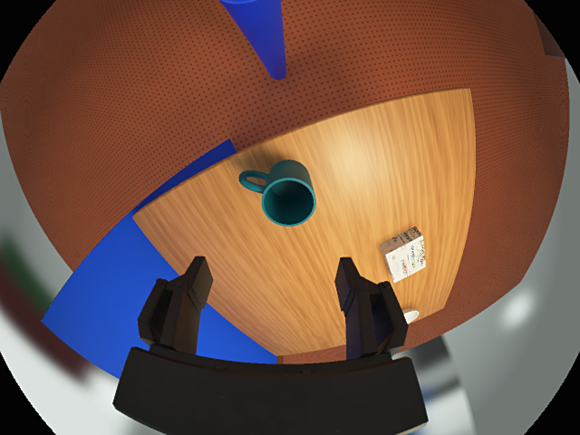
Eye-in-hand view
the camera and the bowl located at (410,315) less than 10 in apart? no
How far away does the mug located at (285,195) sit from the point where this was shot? 30.9 cm
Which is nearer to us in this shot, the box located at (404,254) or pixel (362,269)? the box located at (404,254)
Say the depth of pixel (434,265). 41.4 cm
